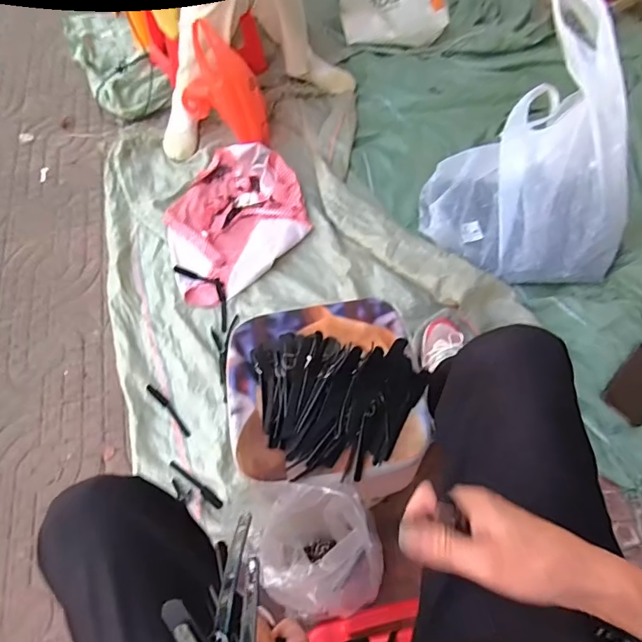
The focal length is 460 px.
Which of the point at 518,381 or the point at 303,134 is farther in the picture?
the point at 303,134

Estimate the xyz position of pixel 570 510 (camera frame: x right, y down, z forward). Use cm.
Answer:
(21.4, 16.4, 39.7)

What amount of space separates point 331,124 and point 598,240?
2.387ft

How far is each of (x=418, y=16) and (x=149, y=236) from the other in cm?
105.4

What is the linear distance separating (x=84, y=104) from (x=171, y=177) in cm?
56.1

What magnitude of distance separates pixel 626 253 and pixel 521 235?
250 mm

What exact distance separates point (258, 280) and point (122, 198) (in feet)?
1.605

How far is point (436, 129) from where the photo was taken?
1.334 meters

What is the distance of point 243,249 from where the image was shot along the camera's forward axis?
108.8 cm

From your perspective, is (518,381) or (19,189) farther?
(19,189)

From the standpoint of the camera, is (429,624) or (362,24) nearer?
(429,624)

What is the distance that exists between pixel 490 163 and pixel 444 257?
0.847ft

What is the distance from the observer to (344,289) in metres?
1.032

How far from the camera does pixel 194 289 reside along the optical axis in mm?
1062

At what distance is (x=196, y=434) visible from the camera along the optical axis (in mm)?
874

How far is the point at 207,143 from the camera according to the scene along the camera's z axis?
1.342m

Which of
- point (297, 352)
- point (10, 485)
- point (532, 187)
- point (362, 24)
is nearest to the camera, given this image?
point (297, 352)

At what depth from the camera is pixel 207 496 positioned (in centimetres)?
81.0

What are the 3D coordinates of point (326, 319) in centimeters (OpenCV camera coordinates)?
(0.8, -0.1, 69.6)

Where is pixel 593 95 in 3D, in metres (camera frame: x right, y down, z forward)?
(0.499, -0.413, 0.876)

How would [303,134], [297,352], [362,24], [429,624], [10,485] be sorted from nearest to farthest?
[429,624]
[297,352]
[10,485]
[303,134]
[362,24]

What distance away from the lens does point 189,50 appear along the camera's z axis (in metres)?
1.182

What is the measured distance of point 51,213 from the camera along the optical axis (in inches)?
48.85
